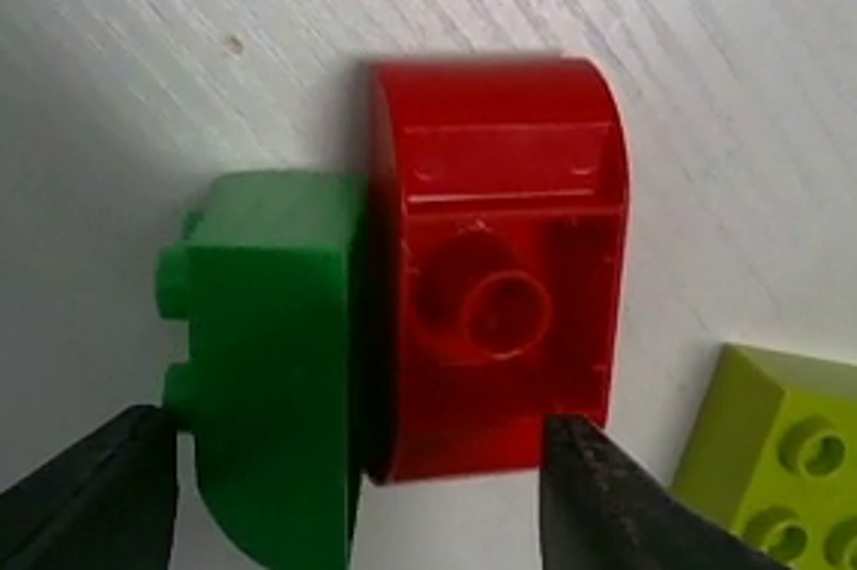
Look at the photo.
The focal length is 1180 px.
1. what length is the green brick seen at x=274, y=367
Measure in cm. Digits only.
5.2
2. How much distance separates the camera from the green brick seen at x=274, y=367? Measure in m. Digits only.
0.141
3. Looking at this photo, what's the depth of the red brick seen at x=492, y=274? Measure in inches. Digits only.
6.1
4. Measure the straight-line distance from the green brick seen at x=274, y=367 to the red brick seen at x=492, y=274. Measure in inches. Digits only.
1.3
